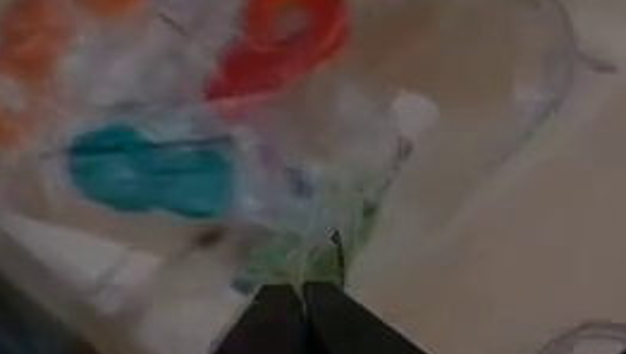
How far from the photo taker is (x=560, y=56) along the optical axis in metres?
0.20

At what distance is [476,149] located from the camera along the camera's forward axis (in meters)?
0.21

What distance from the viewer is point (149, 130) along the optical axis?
0.21 m

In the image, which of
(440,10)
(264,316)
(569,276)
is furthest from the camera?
(569,276)

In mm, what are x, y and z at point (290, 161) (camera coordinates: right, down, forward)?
(-7, -4, 210)

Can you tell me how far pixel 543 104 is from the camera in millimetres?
209

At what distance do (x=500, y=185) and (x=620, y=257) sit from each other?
1.53 inches

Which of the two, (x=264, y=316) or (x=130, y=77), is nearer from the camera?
(x=264, y=316)

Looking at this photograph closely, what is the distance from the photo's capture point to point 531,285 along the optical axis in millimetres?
225

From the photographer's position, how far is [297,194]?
0.701ft

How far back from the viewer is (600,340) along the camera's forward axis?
230 mm

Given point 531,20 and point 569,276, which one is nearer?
point 531,20

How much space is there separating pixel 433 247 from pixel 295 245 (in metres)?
0.04

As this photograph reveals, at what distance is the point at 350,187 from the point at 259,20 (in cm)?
5.1

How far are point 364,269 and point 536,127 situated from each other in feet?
0.20

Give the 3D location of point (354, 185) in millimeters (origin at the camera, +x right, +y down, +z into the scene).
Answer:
(11, 2, 214)

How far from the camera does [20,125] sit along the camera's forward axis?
0.21 m

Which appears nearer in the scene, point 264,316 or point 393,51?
point 264,316

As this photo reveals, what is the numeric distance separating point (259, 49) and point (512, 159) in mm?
73

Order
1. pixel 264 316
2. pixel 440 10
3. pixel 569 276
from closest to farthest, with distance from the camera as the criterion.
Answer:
pixel 264 316, pixel 440 10, pixel 569 276

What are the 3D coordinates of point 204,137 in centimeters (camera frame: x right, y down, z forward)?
(-3.0, -1.1, 20.8)

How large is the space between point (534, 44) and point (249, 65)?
0.237 ft

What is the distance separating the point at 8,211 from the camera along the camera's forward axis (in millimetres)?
218
